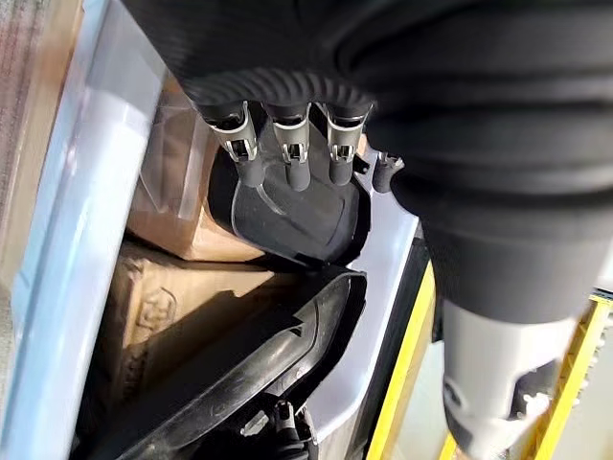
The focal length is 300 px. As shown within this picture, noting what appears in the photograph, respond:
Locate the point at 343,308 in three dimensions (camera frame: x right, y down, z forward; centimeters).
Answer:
(4.3, 8.6, 42.1)

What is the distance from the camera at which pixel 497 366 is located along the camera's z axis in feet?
0.208

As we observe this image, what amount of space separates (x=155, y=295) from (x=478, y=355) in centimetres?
23.9

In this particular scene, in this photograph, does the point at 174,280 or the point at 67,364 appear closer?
the point at 67,364

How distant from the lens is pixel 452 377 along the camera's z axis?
0.073 metres

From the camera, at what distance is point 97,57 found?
0.478 ft

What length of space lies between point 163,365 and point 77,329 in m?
0.107

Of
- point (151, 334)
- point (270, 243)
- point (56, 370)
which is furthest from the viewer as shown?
point (270, 243)

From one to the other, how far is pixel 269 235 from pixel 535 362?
0.269 meters

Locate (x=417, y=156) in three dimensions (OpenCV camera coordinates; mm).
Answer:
(20, -18, 58)

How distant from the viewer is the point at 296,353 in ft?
1.078

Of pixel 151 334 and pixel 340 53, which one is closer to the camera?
pixel 340 53

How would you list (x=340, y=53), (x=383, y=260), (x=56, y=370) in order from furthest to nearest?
(x=383, y=260) → (x=56, y=370) → (x=340, y=53)

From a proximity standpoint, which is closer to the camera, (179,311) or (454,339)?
(454,339)

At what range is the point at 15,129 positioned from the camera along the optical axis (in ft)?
1.508

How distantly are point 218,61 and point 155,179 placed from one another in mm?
245

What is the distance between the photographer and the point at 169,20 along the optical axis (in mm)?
67

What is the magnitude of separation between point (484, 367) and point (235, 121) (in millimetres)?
122

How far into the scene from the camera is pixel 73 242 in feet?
0.517

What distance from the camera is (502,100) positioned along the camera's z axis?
4.4 cm

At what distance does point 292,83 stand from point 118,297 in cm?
22.8

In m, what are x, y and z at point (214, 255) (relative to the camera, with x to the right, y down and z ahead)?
(-0.094, 0.008, 0.286)

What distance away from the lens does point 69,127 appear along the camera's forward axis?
15.2 cm
